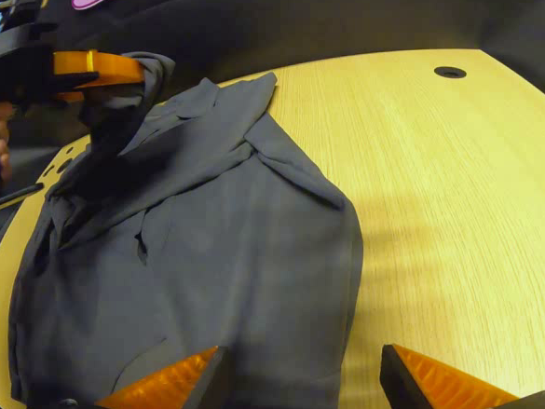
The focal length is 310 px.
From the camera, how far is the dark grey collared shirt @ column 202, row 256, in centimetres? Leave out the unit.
25.8

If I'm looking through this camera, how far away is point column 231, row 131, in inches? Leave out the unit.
14.2

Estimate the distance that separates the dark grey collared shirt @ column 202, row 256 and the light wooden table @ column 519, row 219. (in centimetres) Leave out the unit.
27.7

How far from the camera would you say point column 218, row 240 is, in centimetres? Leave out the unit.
26.5

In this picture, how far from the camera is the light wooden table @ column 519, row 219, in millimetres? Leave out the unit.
180

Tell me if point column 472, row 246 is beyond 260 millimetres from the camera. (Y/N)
N

